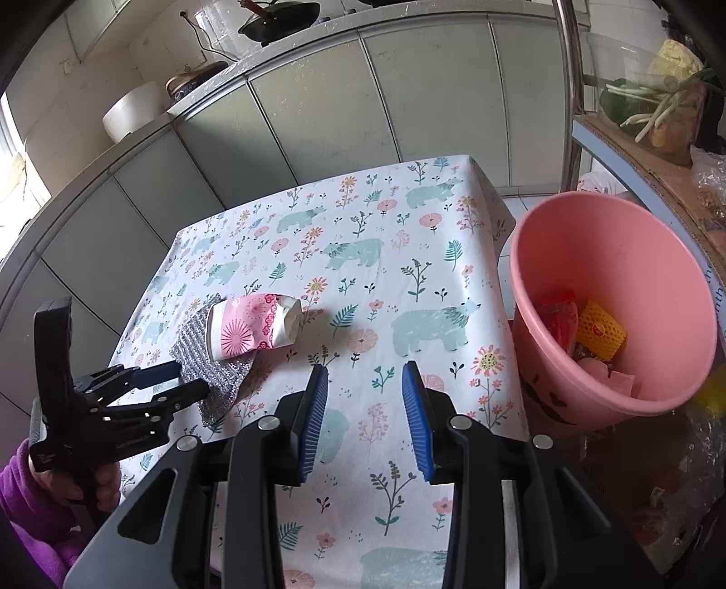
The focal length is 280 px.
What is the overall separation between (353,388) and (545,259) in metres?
0.232

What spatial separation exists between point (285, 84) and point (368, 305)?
873mm

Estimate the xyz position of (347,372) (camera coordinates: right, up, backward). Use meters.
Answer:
(-0.011, -0.051, -0.190)

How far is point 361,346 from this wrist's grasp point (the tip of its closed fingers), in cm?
7.1

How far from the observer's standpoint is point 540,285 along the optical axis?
281 mm

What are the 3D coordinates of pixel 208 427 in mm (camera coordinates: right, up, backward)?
(-128, -106, -188)

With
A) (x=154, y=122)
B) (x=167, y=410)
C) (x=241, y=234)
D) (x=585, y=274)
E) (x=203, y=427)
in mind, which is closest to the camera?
(x=167, y=410)

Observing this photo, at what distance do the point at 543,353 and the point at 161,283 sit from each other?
507mm

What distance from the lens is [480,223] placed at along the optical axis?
0.234 m

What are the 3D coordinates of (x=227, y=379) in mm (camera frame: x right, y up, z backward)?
(-113, -66, -205)

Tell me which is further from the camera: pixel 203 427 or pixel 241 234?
pixel 241 234

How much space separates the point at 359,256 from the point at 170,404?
0.688ft

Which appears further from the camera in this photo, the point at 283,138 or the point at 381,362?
the point at 283,138

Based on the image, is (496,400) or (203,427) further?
(203,427)

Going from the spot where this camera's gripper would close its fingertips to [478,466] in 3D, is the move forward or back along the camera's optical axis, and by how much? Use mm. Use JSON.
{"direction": "back", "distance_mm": 71}

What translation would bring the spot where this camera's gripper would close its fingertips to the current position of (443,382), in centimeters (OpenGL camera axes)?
(4.8, -1.5, -3.4)

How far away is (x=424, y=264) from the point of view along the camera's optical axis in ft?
0.754

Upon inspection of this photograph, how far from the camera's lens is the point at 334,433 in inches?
6.43

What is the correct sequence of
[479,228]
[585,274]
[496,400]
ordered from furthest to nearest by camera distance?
1. [585,274]
2. [479,228]
3. [496,400]

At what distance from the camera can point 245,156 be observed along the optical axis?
89.9 cm

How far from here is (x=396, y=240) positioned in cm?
25.9

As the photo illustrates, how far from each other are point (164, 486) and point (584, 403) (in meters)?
0.230

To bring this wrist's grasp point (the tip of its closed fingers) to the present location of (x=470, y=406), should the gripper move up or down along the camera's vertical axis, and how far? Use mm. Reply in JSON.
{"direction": "down", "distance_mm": 25}

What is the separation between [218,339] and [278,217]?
213mm

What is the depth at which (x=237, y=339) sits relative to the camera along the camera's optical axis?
19.8 cm

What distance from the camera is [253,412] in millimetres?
189

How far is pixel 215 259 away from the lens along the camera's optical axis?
35.0 centimetres
